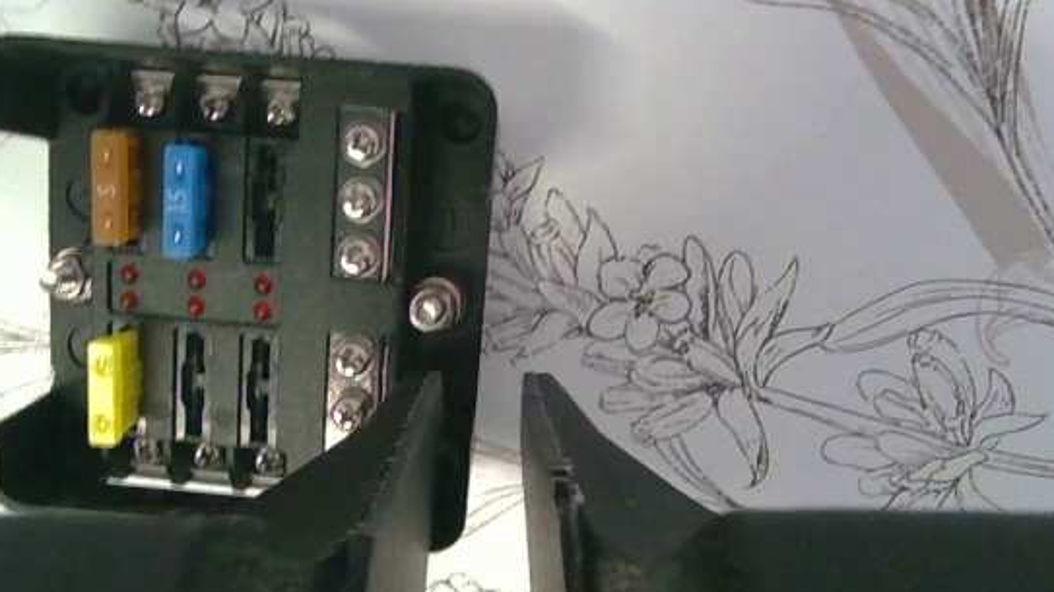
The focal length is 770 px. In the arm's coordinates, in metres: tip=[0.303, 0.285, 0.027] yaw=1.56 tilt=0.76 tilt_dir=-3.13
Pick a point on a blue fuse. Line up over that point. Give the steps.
Blue fuse: at (185, 165)
Going straight down, the gripper lands at: (463, 386)
Gap right in the image ≈ -0.045 m
Gap up in the image ≈ 0.043 m
Image right, in the arm's axes = (cos(yaw), sin(yaw)) = (cos(1.56), sin(1.56)) = (0.011, 1.000)
Image up, in the arm's axes = (-sin(yaw), cos(yaw)) = (-1.000, 0.011)
Move = gap right × image right + gap up × image up = -0.045 × (0.011, 1.000) + 0.043 × (-1.000, 0.011) = (-0.043, -0.045) m
New position = tip + move = (0.303, 0.285) + (-0.043, -0.045) = (0.260, 0.240) m
Length of the move = √((-0.043)² + (-0.045)²) = 0.062 m
Lined up to begin with (within 0.02 m)? 0.062 ≥ 0.02, so no
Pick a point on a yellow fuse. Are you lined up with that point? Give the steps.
Yellow fuse: at (117, 352)
Going straight down, the gripper lands at: (463, 386)
Gap right in the image ≈ -0.061 m
Gap up in the image ≈ 0.009 m
Image right, in the arm's axes = (cos(yaw), sin(yaw)) = (cos(1.56), sin(1.56)) = (0.011, 1.000)
Image up, in the arm's axes = (-sin(yaw), cos(yaw)) = (-1.000, 0.011)
Move = gap right × image right + gap up × image up = -0.061 × (0.011, 1.000) + 0.009 × (-1.000, 0.011) = (-0.010, -0.061) m
New position = tip + move = (0.303, 0.285) + (-0.010, -0.061) = (0.293, 0.224) m
Length of the move = √((-0.010)² + (-0.061)²) = 0.062 m
Lined up (within 0.02 m)? 0.062 ≥ 0.02, so no
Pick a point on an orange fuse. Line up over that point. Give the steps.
Orange fuse: at (117, 148)
Going straight down, the gripper lands at: (463, 386)
Gap right in the image ≈ -0.056 m
Gap up in the image ≈ 0.045 m
Image right, in the arm's axes = (cos(yaw), sin(yaw)) = (cos(1.56), sin(1.56)) = (0.011, 1.000)
Image up, in the arm's axes = (-sin(yaw), cos(yaw)) = (-1.000, 0.011)
Move = gap right × image right + gap up × image up = -0.056 × (0.011, 1.000) + 0.045 × (-1.000, 0.011) = (-0.046, -0.056) m
New position = tip + move = (0.303, 0.285) + (-0.046, -0.056) = (0.257, 0.229) m
Length of the move = √((-0.046)² + (-0.056)²) = 0.072 m
Lined up to begin with (within 0.02 m)? 0.072 ≥ 0.02, so no
